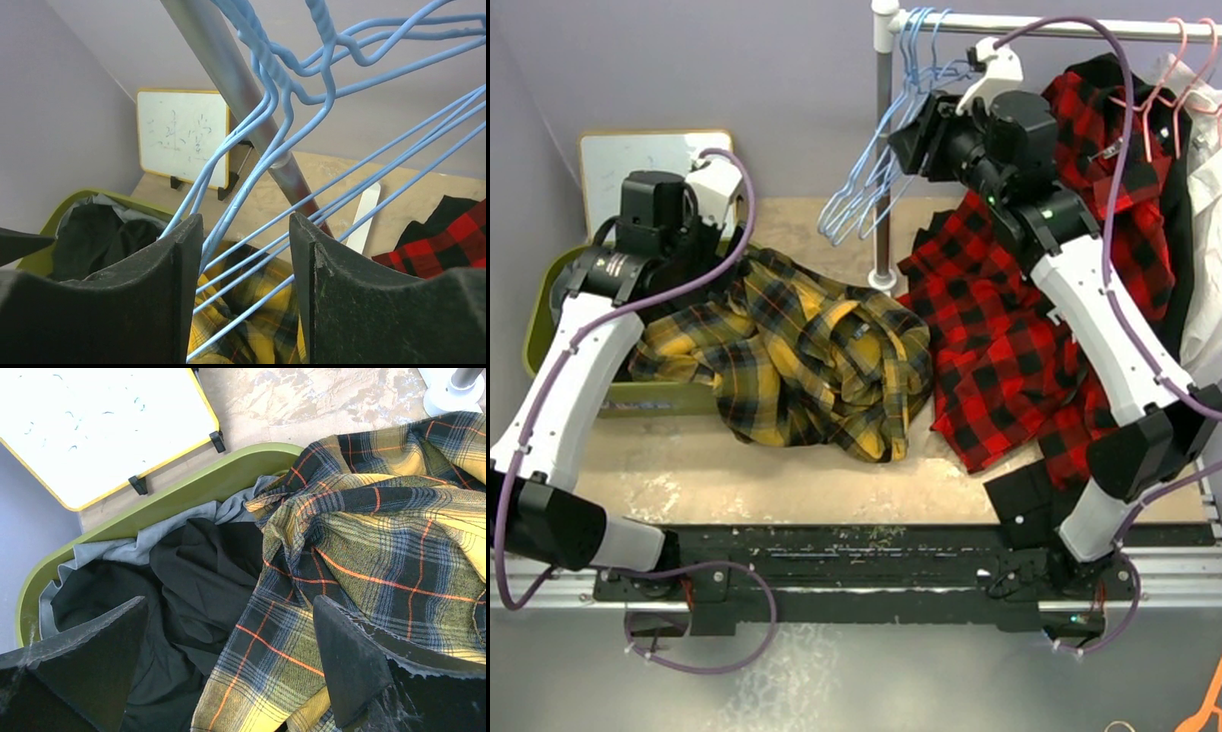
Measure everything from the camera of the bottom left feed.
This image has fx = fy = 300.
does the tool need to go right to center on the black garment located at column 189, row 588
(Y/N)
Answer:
N
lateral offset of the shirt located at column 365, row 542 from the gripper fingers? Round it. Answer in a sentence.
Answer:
Seen from the wrist camera, the shirt located at column 365, row 542 is offset from the fingertips by 8 cm to the right.
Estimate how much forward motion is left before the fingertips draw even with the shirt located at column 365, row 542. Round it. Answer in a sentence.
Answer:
Looking down the gripper's axis, the fingertips are behind the shirt located at column 365, row 542 by 5 cm.
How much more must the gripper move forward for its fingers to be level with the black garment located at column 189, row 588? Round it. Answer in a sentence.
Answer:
The black garment located at column 189, row 588 lies ahead of the gripper tips, along the gripper axis, by 9 cm.
